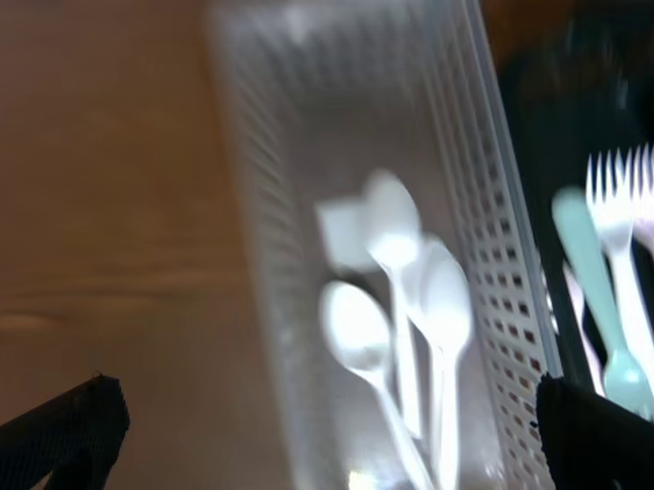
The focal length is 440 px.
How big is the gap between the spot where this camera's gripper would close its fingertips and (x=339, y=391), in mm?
202

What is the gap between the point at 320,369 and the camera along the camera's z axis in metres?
0.289

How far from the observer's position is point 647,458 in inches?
2.52

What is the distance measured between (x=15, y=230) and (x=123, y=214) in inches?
3.09

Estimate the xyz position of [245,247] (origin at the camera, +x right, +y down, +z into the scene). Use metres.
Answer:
(-0.054, 0.001, 0.296)

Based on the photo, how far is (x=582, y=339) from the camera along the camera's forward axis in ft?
0.888

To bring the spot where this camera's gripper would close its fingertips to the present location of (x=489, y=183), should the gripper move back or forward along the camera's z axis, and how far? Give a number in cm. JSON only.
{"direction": "forward", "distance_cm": 12.7}

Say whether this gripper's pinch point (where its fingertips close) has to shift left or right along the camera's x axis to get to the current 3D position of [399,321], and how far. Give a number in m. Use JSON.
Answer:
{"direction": "right", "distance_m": 0.048}

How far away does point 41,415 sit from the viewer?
7.2 cm

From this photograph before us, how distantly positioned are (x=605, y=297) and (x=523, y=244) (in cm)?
11.5

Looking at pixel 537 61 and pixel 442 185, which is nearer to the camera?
pixel 537 61

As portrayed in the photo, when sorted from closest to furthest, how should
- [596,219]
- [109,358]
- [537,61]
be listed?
[537,61] < [596,219] < [109,358]

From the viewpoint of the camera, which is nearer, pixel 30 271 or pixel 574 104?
pixel 574 104

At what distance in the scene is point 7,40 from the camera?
31.2cm

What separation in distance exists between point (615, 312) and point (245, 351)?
0.767 feet

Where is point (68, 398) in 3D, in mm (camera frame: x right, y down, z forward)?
(-47, 28, 79)

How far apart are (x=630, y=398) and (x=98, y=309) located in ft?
1.134

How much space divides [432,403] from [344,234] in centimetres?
12.3

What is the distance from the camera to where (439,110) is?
0.881 feet

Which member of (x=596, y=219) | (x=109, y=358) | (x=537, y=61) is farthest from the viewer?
(x=109, y=358)

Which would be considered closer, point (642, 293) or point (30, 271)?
point (642, 293)

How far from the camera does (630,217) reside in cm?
27.1

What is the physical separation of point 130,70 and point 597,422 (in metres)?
0.332

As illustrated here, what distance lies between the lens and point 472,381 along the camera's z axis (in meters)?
0.282

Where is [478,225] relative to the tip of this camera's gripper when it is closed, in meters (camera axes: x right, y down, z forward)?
(0.087, -0.045, 0.156)

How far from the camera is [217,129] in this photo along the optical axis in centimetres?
30.1

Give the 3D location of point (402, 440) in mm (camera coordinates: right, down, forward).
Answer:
(49, 126, 283)
